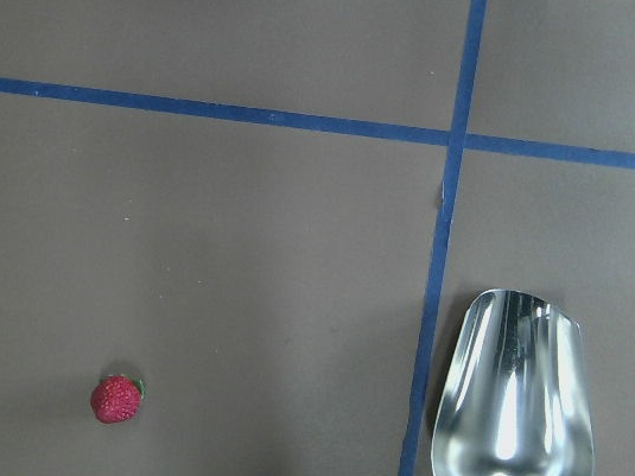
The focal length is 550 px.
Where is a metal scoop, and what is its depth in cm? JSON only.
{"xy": [513, 438], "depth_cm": 35.1}
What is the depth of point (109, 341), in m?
0.384
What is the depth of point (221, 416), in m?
0.382
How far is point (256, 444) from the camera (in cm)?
38.1
